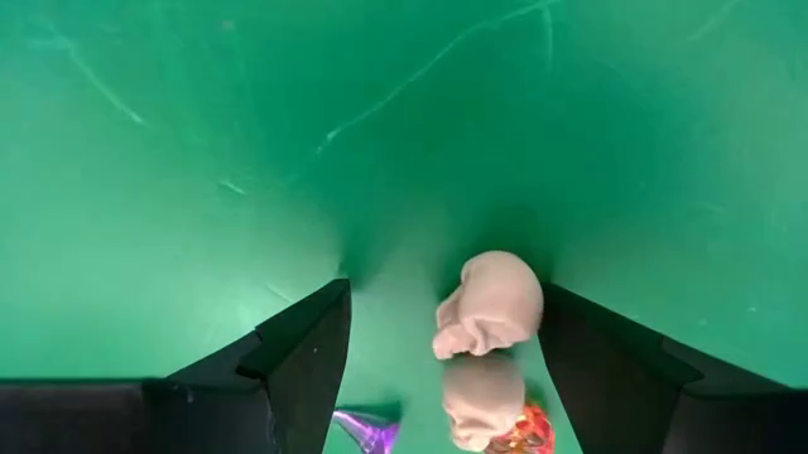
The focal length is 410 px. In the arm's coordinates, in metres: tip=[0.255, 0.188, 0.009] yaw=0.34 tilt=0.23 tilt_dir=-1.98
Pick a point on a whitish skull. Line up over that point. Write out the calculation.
Whitish skull: pixel (493, 303)
Where the gripper would land: (446, 298)
Error right in the picture ≈ 0.011 m
Error up in the picture ≈ 0.012 m
Picture right, in the arm's axes = (cos(yaw), sin(yaw)) = (cos(0.34), sin(0.34)) = (0.943, 0.333)
Picture up, in the arm's axes = (-sin(yaw), cos(yaw)) = (-0.333, 0.943)
Move = error right × picture right + error up × picture up = 0.011 × (0.943, 0.333) + 0.012 × (-0.333, 0.943) = (0.006, 0.015) m
Target = tip + move = (0.255, 0.188) + (0.006, 0.015) = (0.261, 0.203) m
Distance to move = √(0.006² + 0.015²) = 0.016 m
Lined up to begin with (within 0.02 m)? 0.016 < 0.02, so yes
